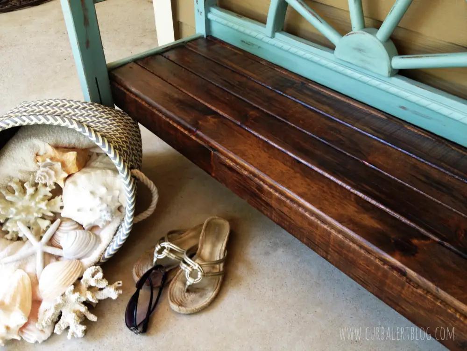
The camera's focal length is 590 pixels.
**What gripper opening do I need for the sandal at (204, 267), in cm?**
9.7 centimetres

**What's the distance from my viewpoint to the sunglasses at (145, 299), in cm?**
126.5 centimetres

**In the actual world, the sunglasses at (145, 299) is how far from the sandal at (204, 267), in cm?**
14.3 centimetres

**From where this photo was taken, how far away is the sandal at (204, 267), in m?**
1.276 metres

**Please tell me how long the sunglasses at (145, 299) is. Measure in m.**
0.150 metres

